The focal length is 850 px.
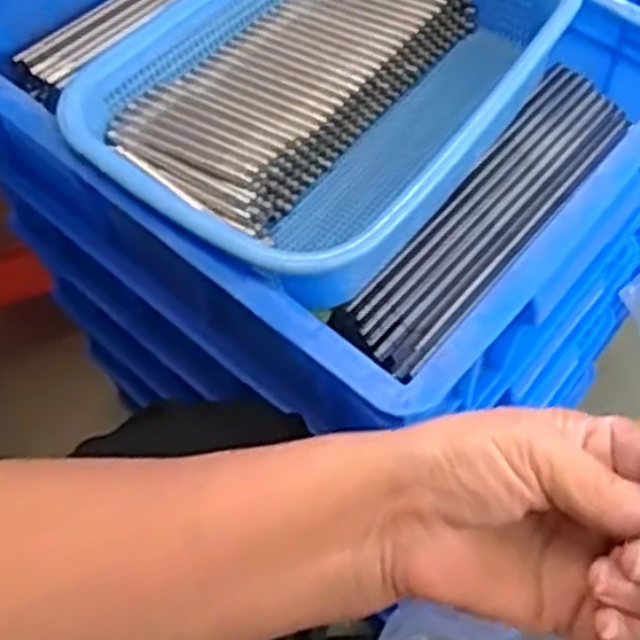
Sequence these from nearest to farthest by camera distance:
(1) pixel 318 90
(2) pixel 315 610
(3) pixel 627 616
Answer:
(3) pixel 627 616
(2) pixel 315 610
(1) pixel 318 90

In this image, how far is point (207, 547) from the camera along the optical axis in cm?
33.2

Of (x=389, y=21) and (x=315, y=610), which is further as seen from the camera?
(x=389, y=21)

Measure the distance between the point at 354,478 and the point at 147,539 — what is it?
78 mm

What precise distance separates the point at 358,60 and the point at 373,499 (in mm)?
298

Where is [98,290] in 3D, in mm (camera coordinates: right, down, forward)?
(-160, -25, 658)

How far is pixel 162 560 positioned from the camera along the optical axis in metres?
0.334

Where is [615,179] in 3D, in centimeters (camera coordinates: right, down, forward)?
(15.7, -7.4, 43.2)

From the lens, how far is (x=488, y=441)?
31.4 centimetres

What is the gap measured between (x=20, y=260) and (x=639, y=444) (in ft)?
2.258

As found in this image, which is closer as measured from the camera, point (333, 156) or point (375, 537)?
point (375, 537)

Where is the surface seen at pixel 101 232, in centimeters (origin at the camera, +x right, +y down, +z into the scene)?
(-13.0, -5.5, 53.7)

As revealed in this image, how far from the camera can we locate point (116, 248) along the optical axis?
21.13 inches

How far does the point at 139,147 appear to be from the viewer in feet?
1.556

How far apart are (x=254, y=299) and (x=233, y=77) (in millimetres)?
180

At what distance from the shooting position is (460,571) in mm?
326

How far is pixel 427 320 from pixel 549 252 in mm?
83

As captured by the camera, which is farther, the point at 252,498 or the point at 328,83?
the point at 328,83

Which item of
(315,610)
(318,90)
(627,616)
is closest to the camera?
(627,616)

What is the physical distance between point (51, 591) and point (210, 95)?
0.923ft

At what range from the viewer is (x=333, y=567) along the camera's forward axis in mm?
327

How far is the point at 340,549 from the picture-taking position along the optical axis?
0.326m

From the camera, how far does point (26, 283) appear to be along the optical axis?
880mm
